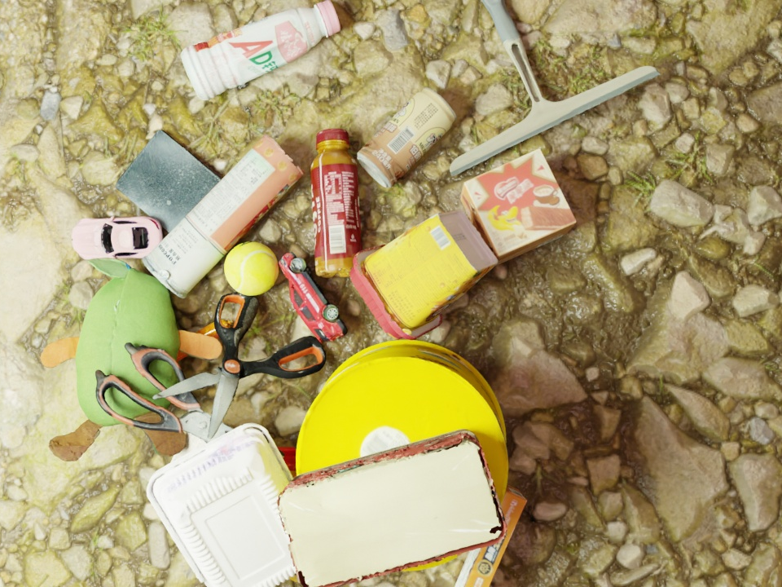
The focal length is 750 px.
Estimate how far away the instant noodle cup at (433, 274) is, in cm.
83.1
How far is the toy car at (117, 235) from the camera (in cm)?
94.3
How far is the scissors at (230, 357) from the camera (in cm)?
84.7
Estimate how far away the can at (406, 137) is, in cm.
89.2
